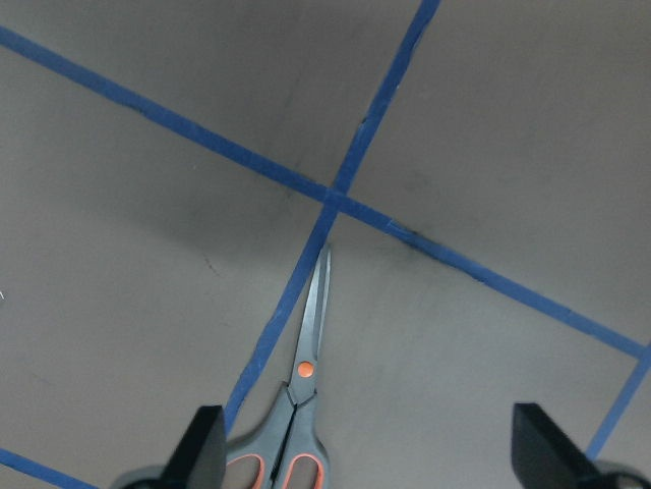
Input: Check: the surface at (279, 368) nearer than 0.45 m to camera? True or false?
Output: true
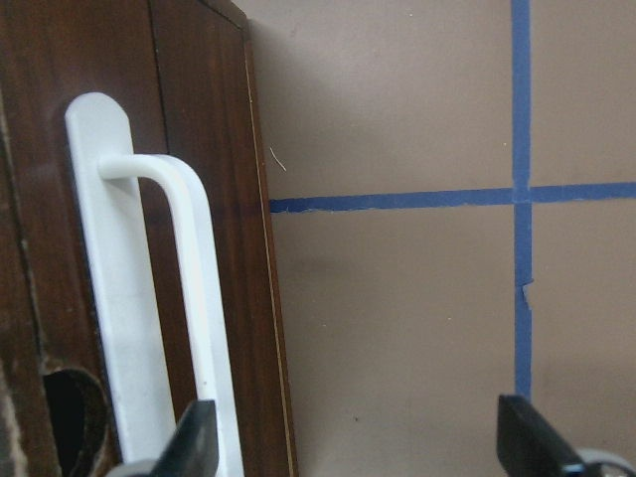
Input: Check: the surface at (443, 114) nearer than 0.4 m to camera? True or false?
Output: true
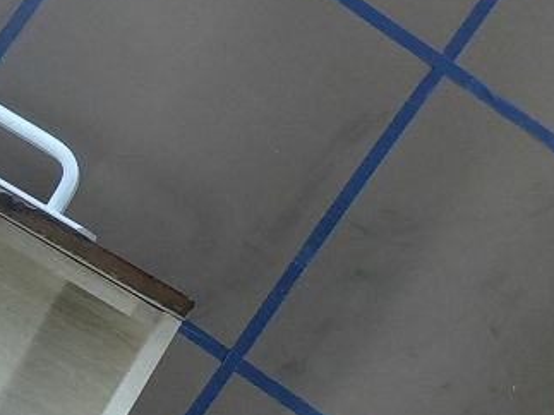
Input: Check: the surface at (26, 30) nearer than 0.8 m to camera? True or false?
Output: true
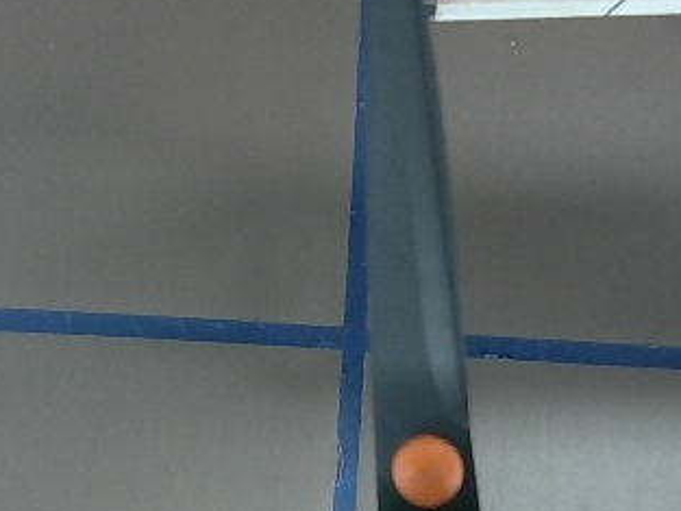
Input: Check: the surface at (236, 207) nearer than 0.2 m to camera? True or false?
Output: false
